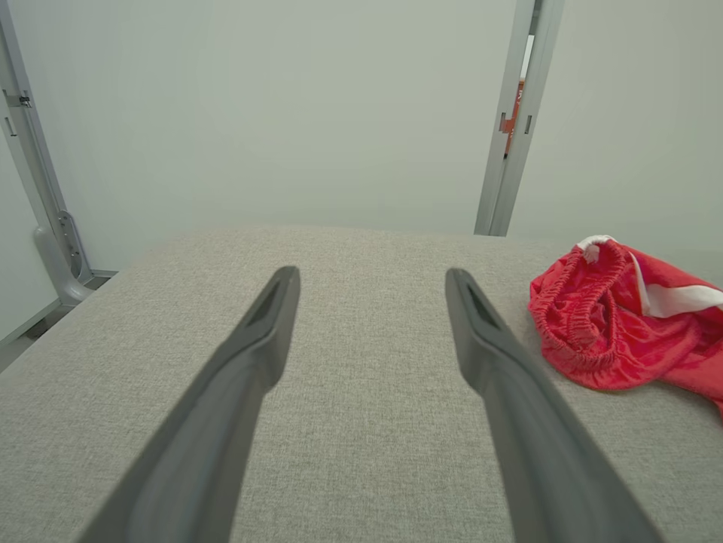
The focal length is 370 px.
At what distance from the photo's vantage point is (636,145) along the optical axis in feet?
2.31

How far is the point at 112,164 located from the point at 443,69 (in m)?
0.75

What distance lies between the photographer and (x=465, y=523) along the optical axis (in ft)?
0.65

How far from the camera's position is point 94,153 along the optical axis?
2.640 feet

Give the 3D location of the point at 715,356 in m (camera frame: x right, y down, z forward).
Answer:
(0.254, 0.061, 0.254)

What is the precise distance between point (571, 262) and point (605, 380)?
8.9 centimetres

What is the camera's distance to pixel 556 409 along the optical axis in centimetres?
6.5

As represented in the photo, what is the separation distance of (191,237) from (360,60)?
45.8cm

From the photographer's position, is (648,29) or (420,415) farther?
(648,29)

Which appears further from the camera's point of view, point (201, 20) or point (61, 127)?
point (61, 127)

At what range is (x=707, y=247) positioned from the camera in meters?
0.80

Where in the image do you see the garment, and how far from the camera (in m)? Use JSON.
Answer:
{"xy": [661, 332], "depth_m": 0.274}

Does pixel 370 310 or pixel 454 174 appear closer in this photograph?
pixel 370 310

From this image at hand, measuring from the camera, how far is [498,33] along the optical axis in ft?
2.07

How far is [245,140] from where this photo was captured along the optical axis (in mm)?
766

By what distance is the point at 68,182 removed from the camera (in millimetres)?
844

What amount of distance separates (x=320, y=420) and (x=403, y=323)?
4.56 inches

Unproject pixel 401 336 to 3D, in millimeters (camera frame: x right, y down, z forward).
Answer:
(34, 54, 309)
